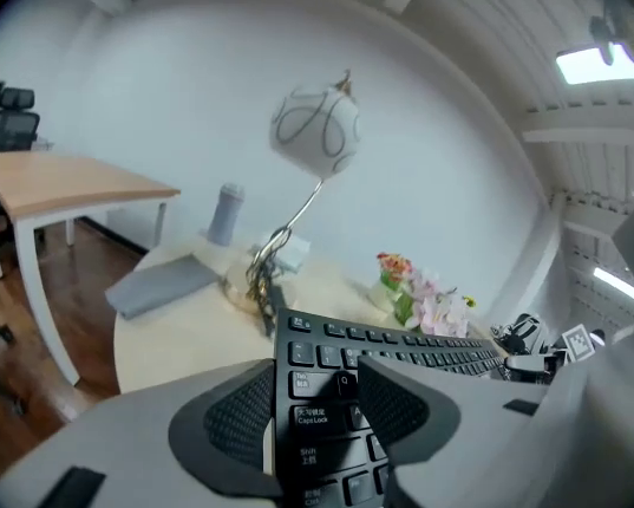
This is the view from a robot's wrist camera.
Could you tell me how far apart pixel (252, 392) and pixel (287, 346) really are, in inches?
1.6 in.
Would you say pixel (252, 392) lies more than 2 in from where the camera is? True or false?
True.
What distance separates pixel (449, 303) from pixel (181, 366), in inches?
17.6 in.
